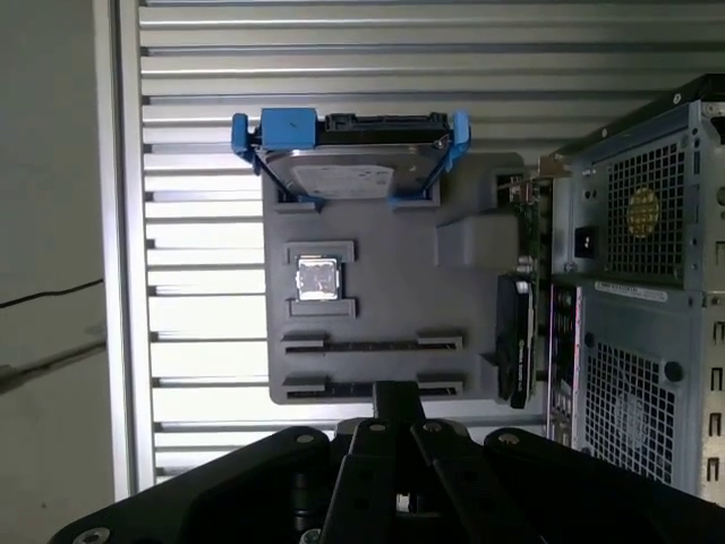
Query: In this picture, how far from the camera is the gray holder at x=398, y=283?
Result: The range from the camera to the gray holder at x=398, y=283 is 36.8 cm.
Query: Could you tell me how far apart the table at x=193, y=283 and the gray holder at x=398, y=283 really are?
Result: The vector from the table at x=193, y=283 to the gray holder at x=398, y=283 has a length of 17.2 cm.
Query: Compute the norm of the vector from point x=129, y=426 to point x=19, y=64.
Result: The actual distance between point x=129, y=426 and point x=19, y=64 is close to 127.7 cm.
Query: How far from the camera would you say the table at x=193, y=283 is?
Result: Seen from the camera, the table at x=193, y=283 lies at a depth of 37.5 cm.
